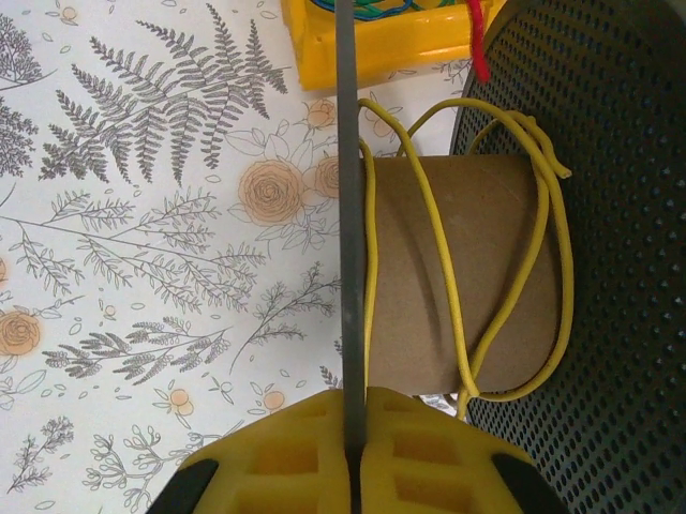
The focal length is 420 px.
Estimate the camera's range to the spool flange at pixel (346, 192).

approximately 6.5 cm

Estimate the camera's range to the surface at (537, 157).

approximately 11.3 cm

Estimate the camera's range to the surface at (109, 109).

approximately 25.1 cm

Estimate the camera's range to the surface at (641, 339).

approximately 8.8 cm

